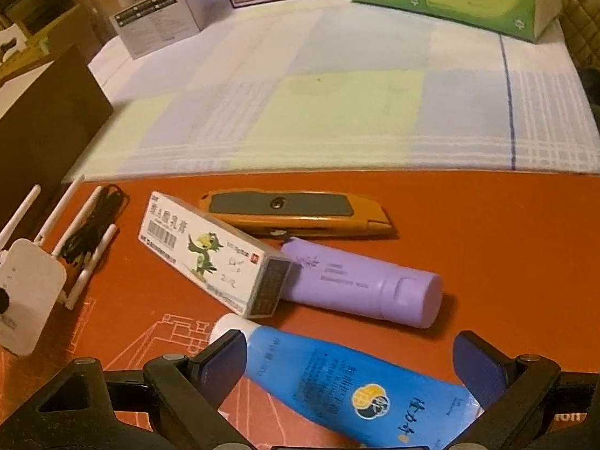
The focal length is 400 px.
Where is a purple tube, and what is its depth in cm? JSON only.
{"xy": [362, 285], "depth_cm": 20.7}
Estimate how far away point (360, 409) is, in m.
0.185
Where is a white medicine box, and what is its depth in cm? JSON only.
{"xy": [214, 253], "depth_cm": 23.0}
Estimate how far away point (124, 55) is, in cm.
58.8
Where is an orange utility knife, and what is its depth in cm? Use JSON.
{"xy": [297, 213], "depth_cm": 25.9}
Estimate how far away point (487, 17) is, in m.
0.355
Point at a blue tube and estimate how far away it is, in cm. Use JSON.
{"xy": [346, 390], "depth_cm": 19.0}
